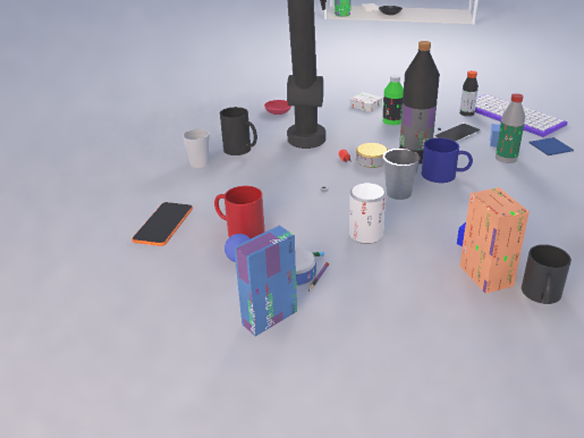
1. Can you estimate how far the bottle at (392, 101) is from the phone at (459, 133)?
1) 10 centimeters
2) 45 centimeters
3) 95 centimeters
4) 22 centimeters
4
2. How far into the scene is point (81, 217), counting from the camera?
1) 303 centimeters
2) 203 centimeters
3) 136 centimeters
3
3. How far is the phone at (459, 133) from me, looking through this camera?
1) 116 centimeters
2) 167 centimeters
2
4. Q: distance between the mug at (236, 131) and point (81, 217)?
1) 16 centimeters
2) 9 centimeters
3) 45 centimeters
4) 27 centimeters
3
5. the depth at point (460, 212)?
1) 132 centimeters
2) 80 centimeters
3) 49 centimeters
1
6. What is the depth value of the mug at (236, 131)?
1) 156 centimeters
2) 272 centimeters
1
